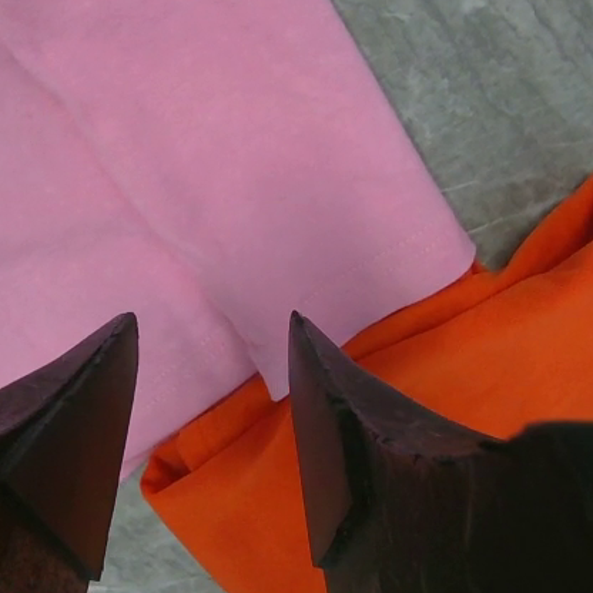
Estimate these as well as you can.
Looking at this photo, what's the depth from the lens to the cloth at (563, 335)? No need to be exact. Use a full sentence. Looking through the camera, the cloth at (563, 335) is about 185 mm away.
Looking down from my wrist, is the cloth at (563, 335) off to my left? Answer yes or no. no
